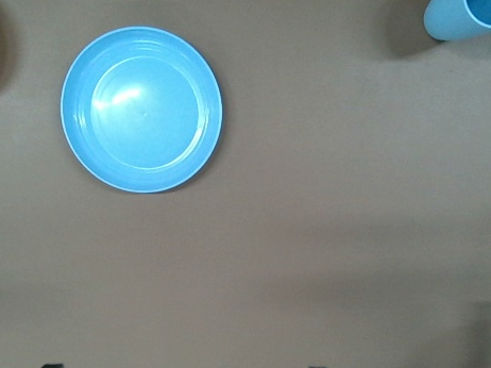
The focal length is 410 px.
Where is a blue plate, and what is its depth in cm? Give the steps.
Pixel: (140, 95)
Edges: (141, 27), (141, 191)
Span in pixels = 191 − 27 = 164 px
Real span ≈ 19.8 cm
Depth = focal length × real span / span in pixels = 410 × 19.8 / 164 = 49.5 cm
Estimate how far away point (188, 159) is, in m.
0.528
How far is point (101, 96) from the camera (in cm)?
51.5
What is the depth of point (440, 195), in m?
0.551
